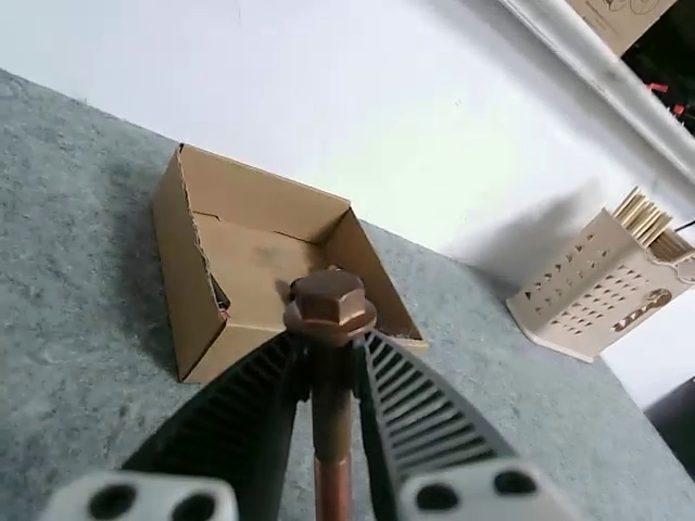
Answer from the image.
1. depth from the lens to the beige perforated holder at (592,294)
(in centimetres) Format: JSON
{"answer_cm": 54.6}
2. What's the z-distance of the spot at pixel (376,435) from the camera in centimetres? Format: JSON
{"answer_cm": 8.9}
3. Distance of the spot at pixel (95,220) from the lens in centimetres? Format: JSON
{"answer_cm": 29.9}
